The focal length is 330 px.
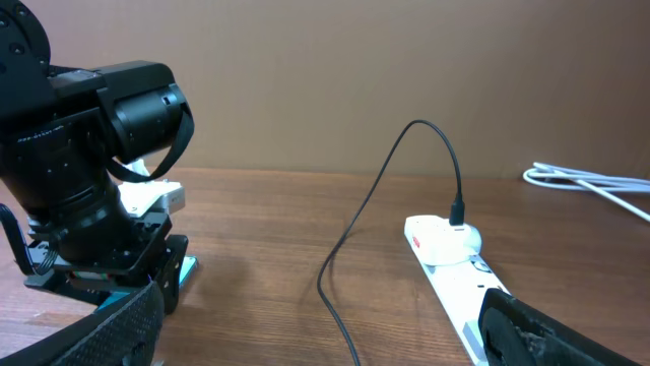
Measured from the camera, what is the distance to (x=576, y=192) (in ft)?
1.869

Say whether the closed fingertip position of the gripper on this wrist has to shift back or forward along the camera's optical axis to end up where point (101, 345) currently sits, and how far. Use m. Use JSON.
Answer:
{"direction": "back", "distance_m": 0.026}

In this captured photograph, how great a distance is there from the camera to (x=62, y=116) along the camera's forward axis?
0.206 meters

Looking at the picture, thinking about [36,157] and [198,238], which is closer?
[36,157]

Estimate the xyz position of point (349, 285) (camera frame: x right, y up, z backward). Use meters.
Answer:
(0.031, -0.114, -0.365)

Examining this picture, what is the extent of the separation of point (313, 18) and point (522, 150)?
1.448 ft

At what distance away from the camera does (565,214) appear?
502 millimetres

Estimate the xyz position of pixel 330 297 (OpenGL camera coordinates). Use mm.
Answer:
(10, -122, -349)

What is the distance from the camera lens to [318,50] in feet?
1.822

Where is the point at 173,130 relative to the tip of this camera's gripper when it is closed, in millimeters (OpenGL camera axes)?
(-116, 75, -163)

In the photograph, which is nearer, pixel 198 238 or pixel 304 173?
pixel 198 238

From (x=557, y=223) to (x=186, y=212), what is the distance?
1.821 feet

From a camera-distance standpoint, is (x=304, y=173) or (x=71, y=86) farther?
(x=304, y=173)

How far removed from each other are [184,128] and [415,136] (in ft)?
1.468

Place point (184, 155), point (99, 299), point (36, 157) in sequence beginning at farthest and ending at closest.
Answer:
point (184, 155) > point (99, 299) > point (36, 157)

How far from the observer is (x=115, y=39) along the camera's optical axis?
1.894 feet

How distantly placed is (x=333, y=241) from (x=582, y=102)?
493mm

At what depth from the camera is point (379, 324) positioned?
0.316 m

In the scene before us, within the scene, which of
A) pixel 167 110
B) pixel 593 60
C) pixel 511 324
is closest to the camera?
pixel 511 324

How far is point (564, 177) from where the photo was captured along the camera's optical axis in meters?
0.586

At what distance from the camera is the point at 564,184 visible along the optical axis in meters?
0.588

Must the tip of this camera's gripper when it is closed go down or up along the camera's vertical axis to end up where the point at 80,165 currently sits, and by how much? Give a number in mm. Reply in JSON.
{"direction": "up", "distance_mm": 46}

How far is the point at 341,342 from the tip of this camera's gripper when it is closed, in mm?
234

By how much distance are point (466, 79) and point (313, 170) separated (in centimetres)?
31.8

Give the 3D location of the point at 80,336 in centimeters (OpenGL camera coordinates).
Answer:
(-4.7, -3.0, -6.4)

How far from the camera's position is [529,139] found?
0.591 meters

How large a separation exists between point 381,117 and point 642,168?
19.10 inches
